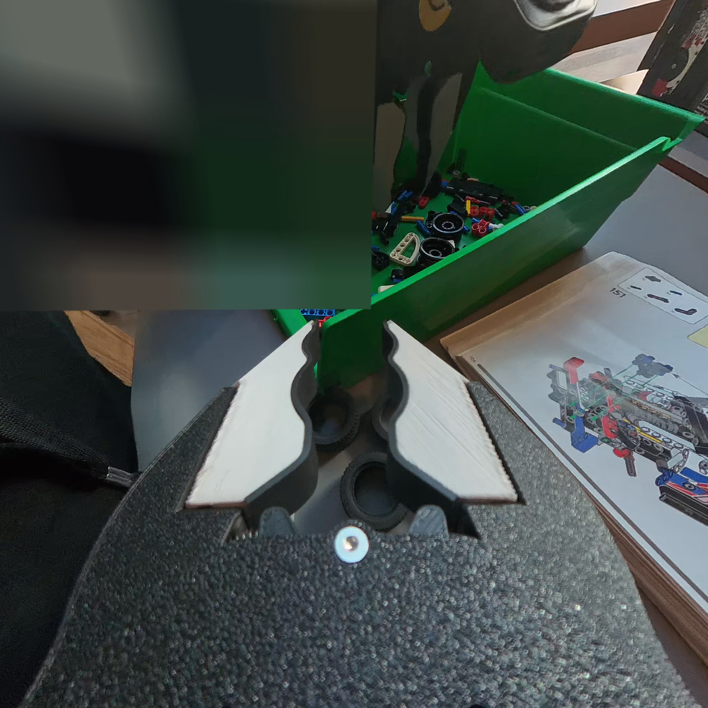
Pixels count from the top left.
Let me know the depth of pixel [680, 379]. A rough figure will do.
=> I'd say 7 in.
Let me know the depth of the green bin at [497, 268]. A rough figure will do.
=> I'd say 8 in.
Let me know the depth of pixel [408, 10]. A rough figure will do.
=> I'd say 6 in.
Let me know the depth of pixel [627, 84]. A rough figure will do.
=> I'd say 17 in.
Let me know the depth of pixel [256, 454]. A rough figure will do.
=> I'd say 3 in.
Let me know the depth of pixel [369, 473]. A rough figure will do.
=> I'd say 8 in.
